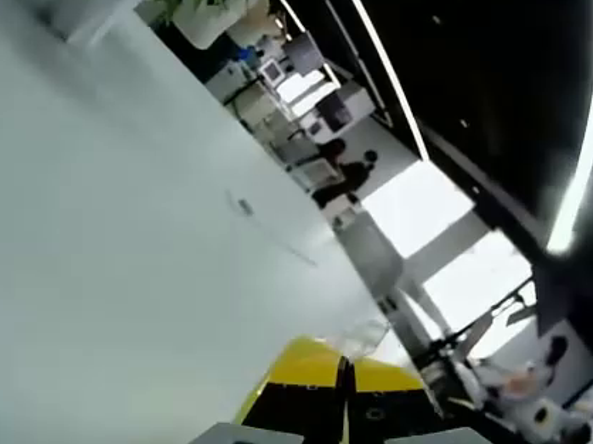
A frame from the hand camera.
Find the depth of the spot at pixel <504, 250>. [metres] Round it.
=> Roughly 4.1 meters.
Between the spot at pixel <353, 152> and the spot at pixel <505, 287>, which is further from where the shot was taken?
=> The spot at pixel <353, 152>.
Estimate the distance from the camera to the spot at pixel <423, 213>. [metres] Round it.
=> Roughly 5.2 meters.
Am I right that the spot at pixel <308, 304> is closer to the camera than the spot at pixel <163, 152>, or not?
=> Nope.
